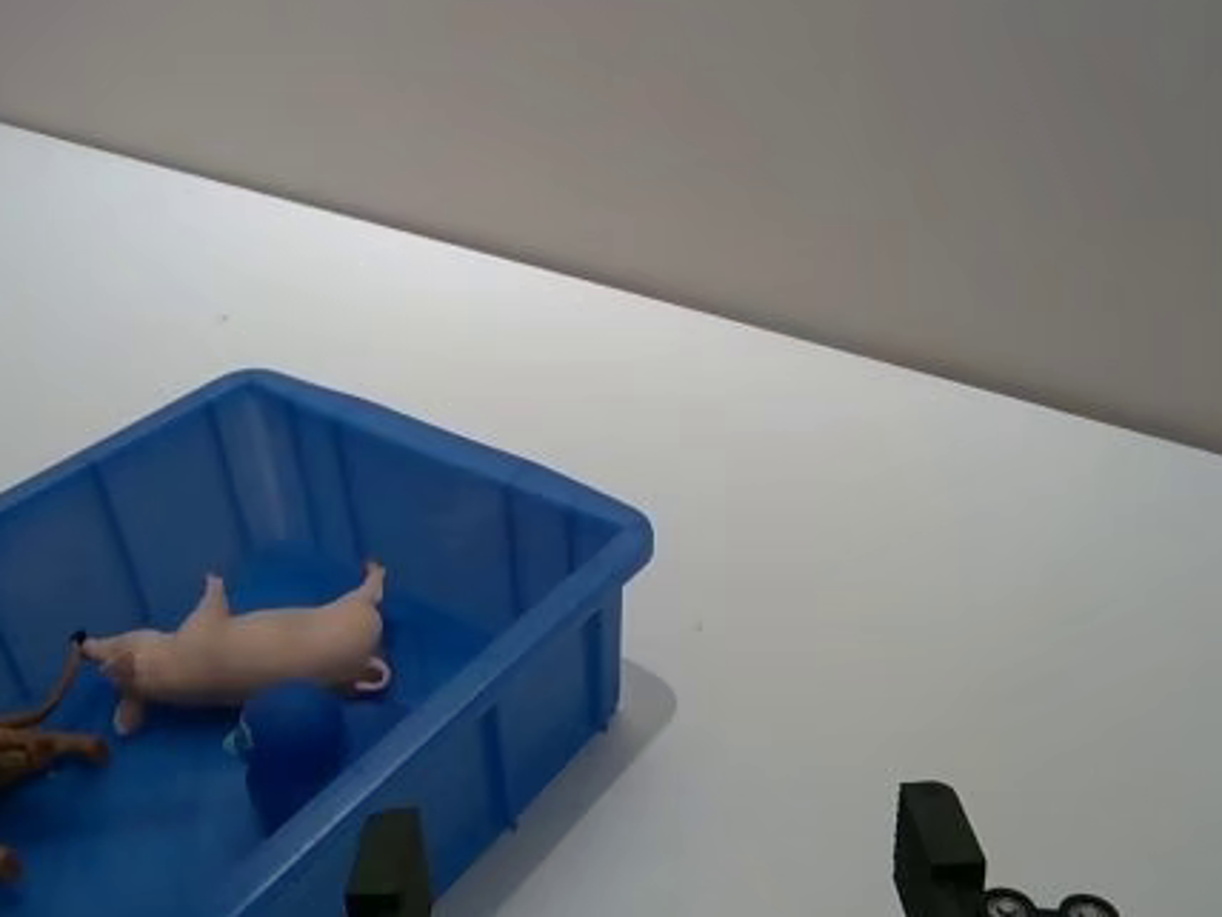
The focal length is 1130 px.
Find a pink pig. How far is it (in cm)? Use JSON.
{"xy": [218, 655], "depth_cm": 34.7}
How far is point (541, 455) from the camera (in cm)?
48.8
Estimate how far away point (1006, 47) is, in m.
0.447
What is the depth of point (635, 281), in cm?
60.5
